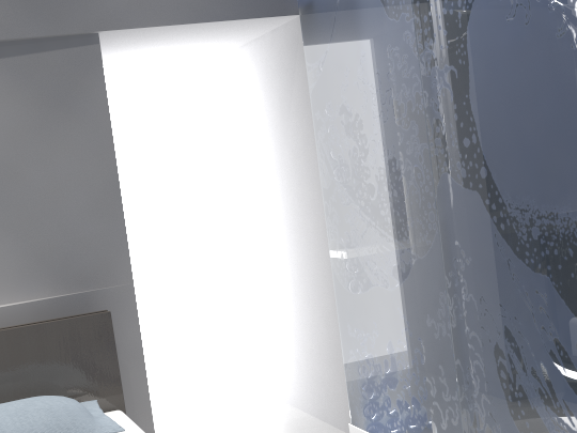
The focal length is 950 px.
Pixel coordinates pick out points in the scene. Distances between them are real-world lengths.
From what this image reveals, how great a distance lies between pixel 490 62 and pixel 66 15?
1.85 metres

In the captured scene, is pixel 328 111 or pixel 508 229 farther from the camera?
pixel 328 111

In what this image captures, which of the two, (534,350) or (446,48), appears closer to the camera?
(534,350)

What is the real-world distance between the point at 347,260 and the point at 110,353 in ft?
3.76

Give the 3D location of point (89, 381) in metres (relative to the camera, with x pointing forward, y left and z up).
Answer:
(3.82, 0.82, -0.68)

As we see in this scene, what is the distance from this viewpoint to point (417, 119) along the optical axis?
11.7 ft

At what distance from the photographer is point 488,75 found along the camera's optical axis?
3.09 metres

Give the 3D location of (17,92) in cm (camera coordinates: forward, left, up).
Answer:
(394, 114, 53)

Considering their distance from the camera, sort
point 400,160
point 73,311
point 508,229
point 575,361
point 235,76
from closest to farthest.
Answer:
1. point 575,361
2. point 508,229
3. point 400,160
4. point 73,311
5. point 235,76

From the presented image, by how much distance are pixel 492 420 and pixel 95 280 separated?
1.75 meters

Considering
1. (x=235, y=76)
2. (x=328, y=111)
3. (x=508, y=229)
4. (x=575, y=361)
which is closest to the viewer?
(x=575, y=361)

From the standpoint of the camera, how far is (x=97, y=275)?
4064 mm

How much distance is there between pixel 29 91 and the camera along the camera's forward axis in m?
3.96

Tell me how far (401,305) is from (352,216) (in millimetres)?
500

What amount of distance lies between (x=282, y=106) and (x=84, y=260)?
4.43ft

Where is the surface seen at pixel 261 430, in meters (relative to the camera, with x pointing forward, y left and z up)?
(4.83, 0.14, -1.09)

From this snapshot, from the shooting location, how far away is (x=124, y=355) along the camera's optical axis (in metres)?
4.10

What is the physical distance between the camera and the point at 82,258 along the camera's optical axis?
404cm

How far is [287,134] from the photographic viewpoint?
4.78 metres

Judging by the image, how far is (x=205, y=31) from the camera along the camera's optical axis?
14.8 feet

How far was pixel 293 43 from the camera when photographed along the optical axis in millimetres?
4563

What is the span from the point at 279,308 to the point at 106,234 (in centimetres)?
143

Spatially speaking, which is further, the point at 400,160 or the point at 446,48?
the point at 400,160
